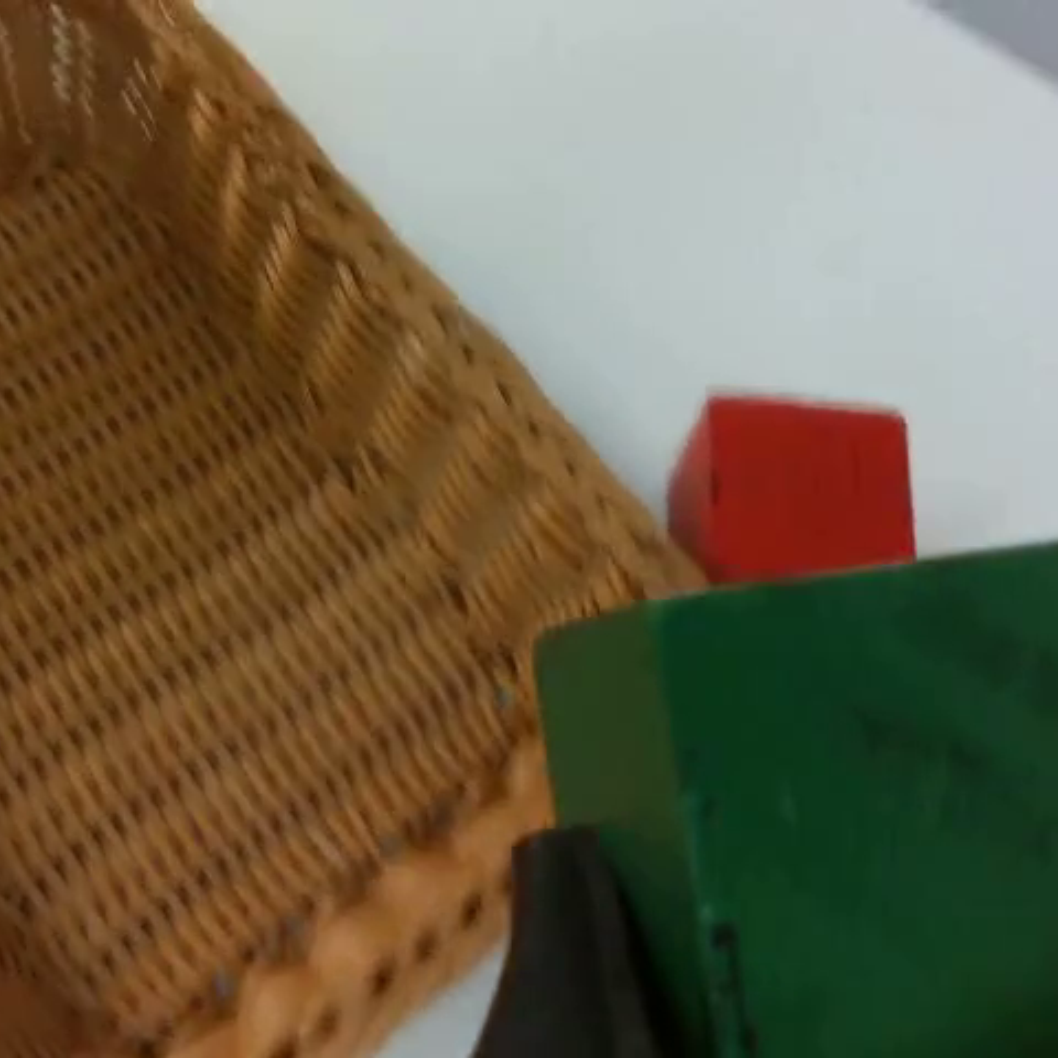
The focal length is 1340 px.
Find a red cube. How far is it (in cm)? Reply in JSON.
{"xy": [790, 488], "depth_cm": 32.6}
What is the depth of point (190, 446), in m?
0.373
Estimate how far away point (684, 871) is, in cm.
8.6
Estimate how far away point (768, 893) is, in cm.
8.5
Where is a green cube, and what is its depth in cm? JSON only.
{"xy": [840, 781], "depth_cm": 8.6}
